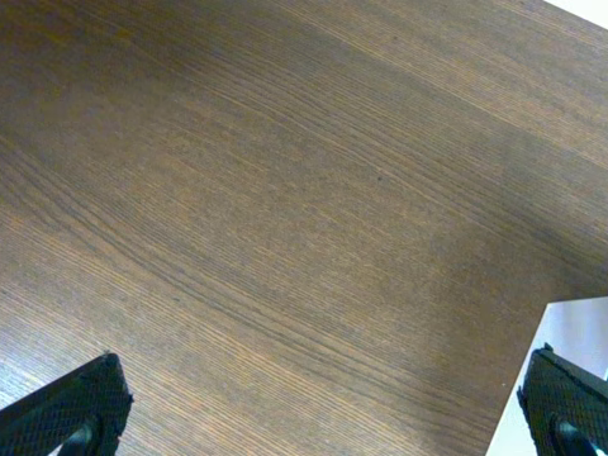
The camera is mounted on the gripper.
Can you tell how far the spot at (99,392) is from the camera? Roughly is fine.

approx. 9 centimeters

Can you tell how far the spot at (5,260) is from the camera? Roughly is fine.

approx. 34 centimeters

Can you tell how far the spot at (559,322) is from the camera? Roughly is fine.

approx. 29 centimeters

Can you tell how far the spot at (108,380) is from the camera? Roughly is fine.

approx. 9 centimeters

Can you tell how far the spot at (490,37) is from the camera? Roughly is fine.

approx. 39 centimeters

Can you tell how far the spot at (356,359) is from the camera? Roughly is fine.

approx. 31 centimeters

